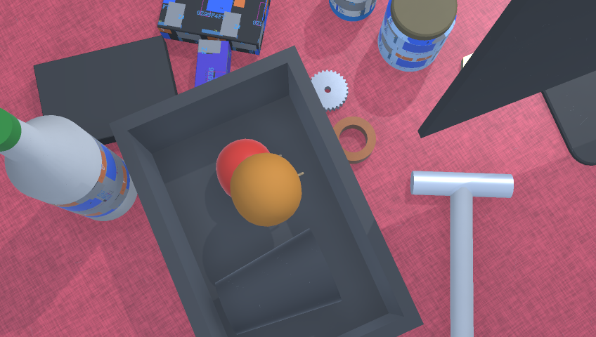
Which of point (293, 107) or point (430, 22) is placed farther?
point (293, 107)

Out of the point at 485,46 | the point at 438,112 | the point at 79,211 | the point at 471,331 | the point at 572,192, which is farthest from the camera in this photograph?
the point at 572,192

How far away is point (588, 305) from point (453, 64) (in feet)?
1.022

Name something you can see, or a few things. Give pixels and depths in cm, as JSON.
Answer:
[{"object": "cup", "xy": [278, 285], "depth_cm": 70.8}]

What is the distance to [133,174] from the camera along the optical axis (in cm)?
68.8

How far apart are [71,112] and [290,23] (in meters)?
0.273

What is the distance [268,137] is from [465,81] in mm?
361

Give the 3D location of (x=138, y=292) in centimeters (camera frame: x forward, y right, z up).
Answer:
(78.7, -17.7, -13.8)

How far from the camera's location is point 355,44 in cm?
83.6

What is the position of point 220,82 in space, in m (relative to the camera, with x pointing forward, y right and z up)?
(0.704, -0.077, 0.086)

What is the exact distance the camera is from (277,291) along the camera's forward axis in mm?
708

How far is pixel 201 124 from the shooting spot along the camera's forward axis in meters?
0.785

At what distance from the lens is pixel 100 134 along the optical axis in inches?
31.08

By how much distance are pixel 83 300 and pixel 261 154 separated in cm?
27.3

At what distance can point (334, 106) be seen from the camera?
0.811 meters

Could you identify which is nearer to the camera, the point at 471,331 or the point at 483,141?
the point at 471,331

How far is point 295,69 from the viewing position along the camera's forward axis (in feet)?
2.316

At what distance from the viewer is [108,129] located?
0.790 meters
